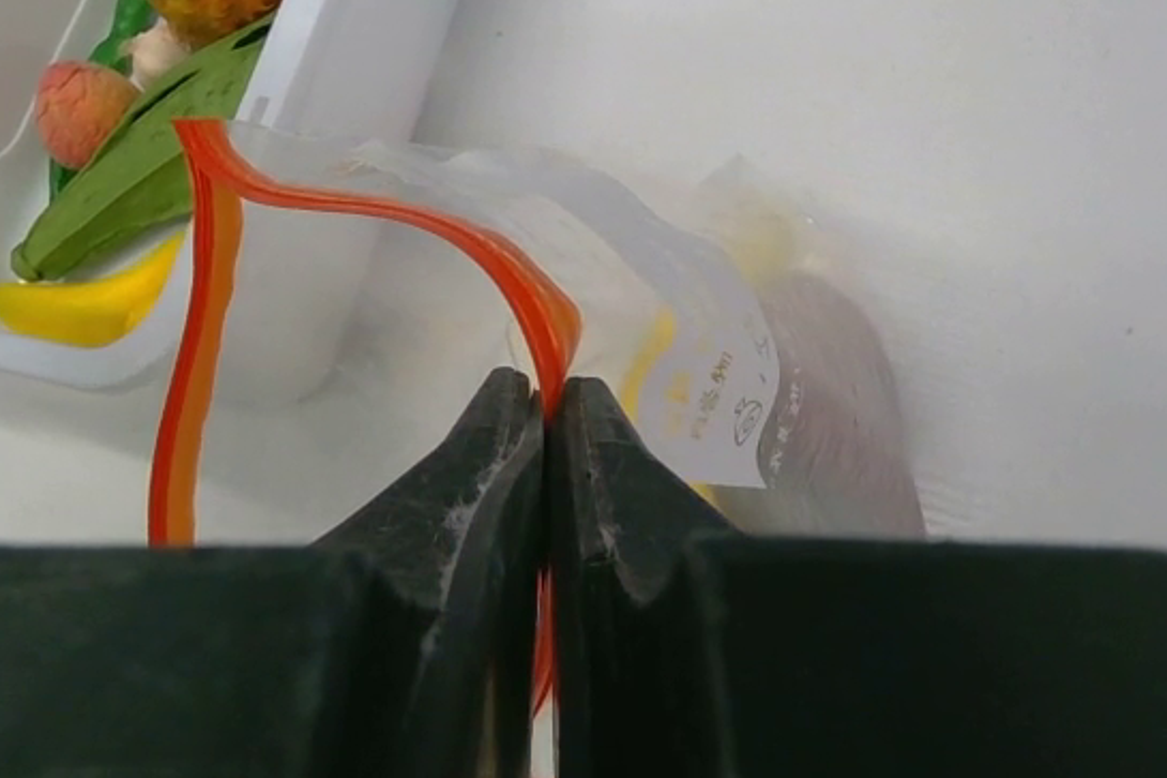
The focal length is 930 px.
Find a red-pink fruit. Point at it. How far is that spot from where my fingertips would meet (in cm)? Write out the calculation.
Where the fingertips would meet: pixel (547, 392), depth: about 14.9 cm
Red-pink fruit: pixel (86, 91), depth: about 54.1 cm
Ahead = object depth - fingertip depth = 54.1 - 14.9 = 39.2 cm
Right of the fingertips: about -27.8 cm
Down from the fingertips: about -12.9 cm
Distance = sqrt(ahead^2 + right^2 + down^2) = sqrt(39.2^2 + (-27.8)^2 + (-12.9)^2) = 49.8 cm
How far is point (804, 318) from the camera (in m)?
0.40
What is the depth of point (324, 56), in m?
0.39
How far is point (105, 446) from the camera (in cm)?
51.5
